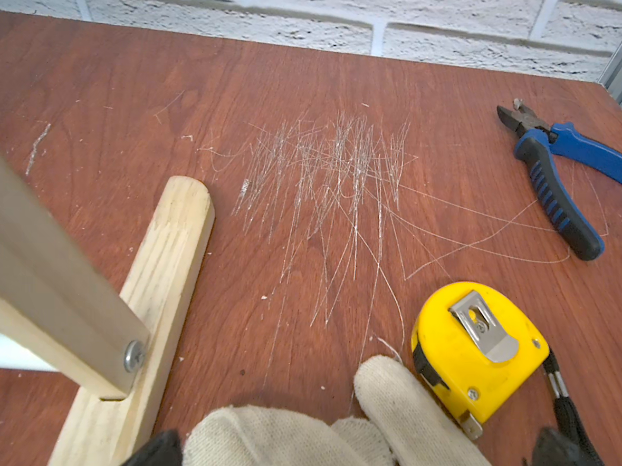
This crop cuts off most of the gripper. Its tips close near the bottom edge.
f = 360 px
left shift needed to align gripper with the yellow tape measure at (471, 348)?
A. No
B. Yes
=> A.
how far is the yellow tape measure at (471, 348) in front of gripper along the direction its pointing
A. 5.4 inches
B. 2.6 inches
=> B.
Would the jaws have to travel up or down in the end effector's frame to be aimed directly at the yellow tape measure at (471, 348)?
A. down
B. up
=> A.
